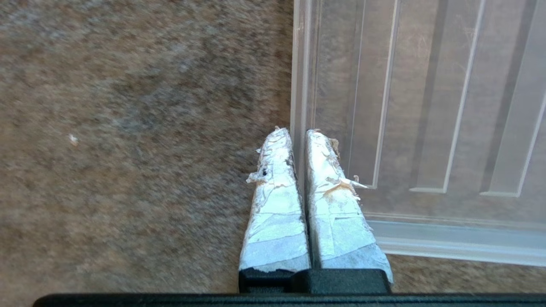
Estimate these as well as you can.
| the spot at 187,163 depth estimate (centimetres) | 14 |
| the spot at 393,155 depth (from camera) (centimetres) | 14 |
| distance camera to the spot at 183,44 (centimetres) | 13 |
